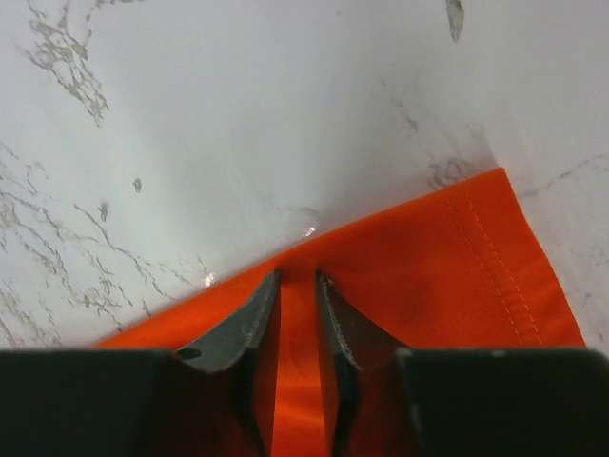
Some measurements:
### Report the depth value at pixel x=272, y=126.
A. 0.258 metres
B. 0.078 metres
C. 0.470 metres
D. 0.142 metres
D

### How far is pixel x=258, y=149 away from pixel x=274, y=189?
0.017 metres.

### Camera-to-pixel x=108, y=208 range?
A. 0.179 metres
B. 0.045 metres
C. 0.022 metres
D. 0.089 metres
A

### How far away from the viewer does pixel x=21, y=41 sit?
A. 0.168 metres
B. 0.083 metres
A

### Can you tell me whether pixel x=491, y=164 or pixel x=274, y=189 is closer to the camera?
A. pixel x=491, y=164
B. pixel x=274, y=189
A

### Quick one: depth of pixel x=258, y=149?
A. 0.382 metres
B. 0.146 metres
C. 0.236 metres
B

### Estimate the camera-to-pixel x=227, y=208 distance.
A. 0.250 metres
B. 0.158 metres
B

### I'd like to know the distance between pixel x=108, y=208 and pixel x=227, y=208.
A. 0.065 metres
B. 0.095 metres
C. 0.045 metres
A

